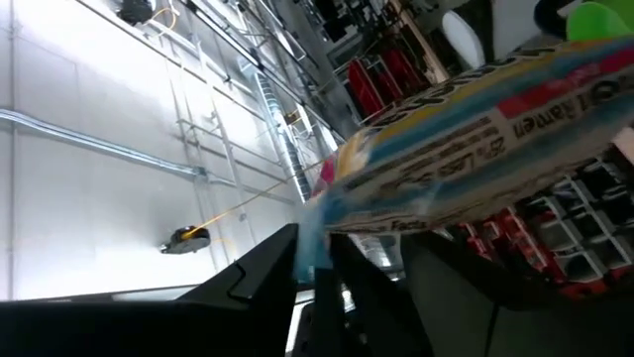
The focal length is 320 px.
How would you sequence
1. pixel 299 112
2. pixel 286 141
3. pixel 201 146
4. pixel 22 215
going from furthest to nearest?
1. pixel 299 112
2. pixel 286 141
3. pixel 201 146
4. pixel 22 215

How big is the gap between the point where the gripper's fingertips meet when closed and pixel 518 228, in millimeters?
2159

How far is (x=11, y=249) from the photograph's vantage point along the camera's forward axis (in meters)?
1.669

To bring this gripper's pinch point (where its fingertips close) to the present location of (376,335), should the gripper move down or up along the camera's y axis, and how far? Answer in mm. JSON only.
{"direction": "down", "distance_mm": 58}

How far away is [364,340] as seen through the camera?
0.532 feet

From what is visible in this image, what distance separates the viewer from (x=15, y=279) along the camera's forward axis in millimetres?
1620

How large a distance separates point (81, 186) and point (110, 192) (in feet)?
0.618

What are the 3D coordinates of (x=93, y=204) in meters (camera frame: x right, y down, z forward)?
(-1.514, 0.163, 2.137)

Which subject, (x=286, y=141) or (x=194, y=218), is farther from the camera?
(x=286, y=141)

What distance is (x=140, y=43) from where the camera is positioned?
3.469m

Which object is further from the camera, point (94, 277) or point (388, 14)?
point (388, 14)

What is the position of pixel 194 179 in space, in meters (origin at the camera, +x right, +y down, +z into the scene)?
(-1.199, -0.006, 3.101)

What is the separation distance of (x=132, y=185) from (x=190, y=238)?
0.607m

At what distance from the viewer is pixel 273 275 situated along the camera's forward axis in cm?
7.1

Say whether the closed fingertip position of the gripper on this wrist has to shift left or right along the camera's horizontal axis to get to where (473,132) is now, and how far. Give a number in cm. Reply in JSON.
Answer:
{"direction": "right", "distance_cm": 3.1}

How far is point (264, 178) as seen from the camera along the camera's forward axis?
13.589 ft

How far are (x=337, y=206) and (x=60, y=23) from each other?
3.642 meters

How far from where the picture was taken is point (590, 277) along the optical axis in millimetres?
1718

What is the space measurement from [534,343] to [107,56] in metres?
3.733

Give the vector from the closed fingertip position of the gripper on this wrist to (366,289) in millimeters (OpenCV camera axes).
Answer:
(13, 35, 49)

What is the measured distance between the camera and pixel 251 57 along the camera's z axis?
17.014 ft

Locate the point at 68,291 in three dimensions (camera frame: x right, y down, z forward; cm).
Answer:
(-140.4, 62.1, 178.3)

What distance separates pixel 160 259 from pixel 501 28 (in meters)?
2.701

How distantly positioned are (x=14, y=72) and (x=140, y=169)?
991 mm

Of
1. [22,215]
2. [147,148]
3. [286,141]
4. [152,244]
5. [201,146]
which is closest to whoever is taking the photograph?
[22,215]

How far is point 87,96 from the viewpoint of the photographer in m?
2.556
